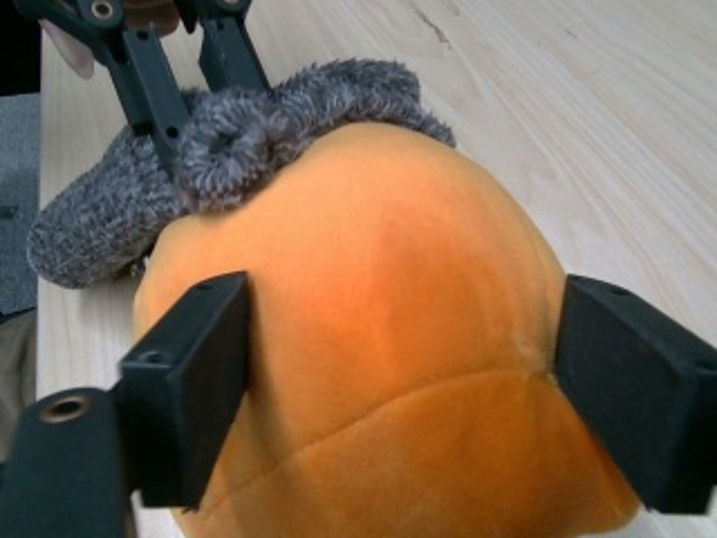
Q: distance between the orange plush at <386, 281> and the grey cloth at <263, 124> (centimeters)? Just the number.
6.0
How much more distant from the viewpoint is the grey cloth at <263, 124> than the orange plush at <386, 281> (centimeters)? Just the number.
3.6
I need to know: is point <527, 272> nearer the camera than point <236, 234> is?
yep
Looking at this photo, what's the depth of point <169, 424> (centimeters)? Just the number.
6.5
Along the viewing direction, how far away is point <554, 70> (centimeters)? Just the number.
30.5
